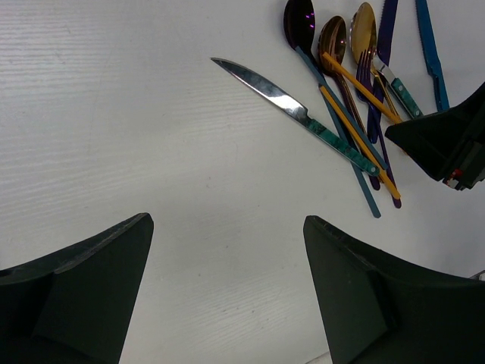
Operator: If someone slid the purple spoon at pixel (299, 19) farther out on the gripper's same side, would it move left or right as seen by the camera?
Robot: Right.
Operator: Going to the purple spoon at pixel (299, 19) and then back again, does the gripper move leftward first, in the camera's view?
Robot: No.
